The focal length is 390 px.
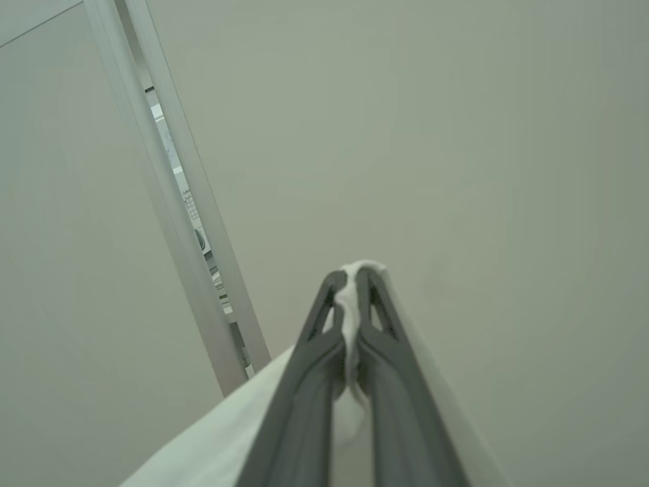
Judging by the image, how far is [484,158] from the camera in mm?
486

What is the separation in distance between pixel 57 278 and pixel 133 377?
172mm

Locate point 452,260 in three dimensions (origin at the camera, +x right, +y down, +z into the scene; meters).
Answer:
(0.163, 0.022, 0.495)

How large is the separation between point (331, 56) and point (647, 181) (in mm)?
418

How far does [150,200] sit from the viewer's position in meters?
0.525

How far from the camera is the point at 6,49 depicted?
0.529 metres

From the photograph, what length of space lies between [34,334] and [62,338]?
4.4 cm

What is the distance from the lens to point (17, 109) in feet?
1.752

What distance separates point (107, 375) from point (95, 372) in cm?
1.9

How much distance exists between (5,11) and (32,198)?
0.792 ft

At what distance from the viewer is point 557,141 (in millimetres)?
473

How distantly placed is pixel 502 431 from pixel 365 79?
477mm

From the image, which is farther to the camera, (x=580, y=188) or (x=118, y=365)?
(x=118, y=365)

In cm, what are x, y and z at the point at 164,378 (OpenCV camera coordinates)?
(-22.2, 18.8, 54.8)

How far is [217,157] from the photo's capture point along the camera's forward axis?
531mm

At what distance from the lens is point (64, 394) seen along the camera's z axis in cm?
57.0

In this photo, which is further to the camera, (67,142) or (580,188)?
(67,142)

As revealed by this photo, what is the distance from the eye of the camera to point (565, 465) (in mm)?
469

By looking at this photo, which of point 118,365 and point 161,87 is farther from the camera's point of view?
point 118,365

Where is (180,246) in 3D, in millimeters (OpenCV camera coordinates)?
(-190, 4, 528)

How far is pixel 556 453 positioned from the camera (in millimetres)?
471
